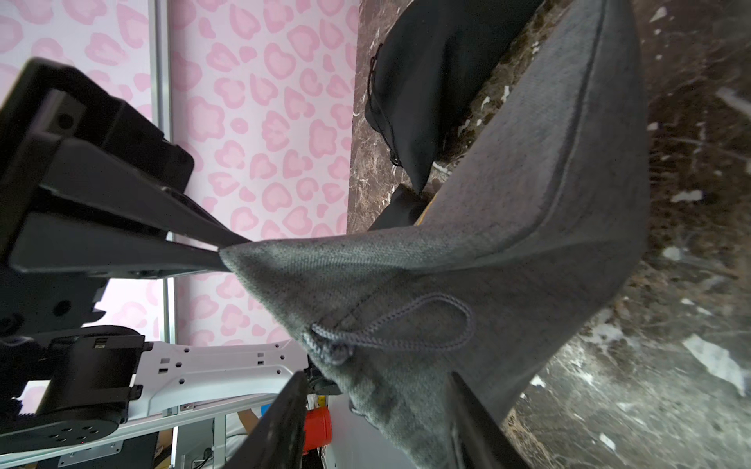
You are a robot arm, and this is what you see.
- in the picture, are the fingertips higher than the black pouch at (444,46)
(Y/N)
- N
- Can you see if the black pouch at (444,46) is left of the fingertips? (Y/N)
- N
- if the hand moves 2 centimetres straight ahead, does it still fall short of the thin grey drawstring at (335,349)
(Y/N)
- N
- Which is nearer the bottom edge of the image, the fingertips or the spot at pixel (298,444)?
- The spot at pixel (298,444)
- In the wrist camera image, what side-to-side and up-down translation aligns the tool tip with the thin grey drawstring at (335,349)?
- Left by 1.5 centimetres and up by 0.7 centimetres
